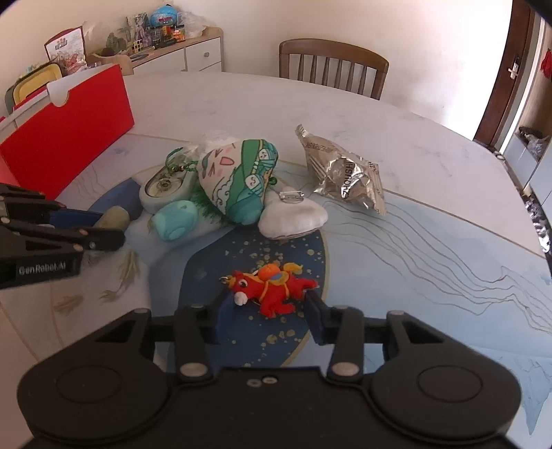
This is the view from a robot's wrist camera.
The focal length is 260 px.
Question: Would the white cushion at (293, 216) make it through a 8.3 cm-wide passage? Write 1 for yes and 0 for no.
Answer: 1

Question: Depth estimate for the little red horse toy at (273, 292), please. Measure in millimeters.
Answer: 143 mm.

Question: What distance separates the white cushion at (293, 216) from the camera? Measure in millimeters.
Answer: 184 mm.

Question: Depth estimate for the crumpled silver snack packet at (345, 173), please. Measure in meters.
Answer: 0.204 m.

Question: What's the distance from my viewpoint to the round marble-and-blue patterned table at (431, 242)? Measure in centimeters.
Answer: 20.5 cm.

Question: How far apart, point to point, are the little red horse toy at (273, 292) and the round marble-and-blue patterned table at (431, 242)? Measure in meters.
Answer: 0.163 m.

